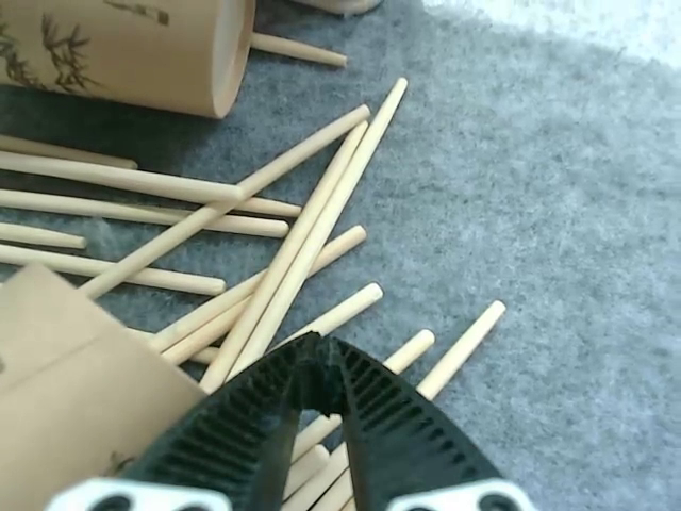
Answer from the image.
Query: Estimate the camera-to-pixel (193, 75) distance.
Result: About 0.138 meters.
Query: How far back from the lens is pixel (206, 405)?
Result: About 0.096 meters.
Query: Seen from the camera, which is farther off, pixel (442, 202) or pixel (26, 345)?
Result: Pixel (442, 202).
